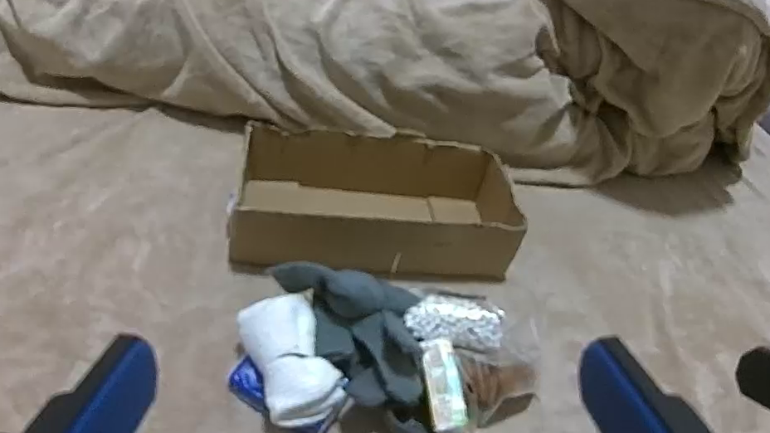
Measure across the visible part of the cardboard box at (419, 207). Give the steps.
Physical size ≈ 27.5 cm
Edge pixels: (238, 192), (524, 217)
Size in the image = √((524 - 238)² + (217 - 192)²) = 287 px
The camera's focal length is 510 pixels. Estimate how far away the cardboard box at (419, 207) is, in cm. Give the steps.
Depth = focal length × physical size / size in the image = 510 × 27.5 / 287 = 48.9 cm
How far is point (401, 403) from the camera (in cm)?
31.2
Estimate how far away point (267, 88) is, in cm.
56.3
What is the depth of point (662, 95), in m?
0.567
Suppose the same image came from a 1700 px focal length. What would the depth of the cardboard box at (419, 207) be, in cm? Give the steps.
Depth = focal length × physical size / size in the image = 1700 × 27.5 / 287 = 162.9 cm
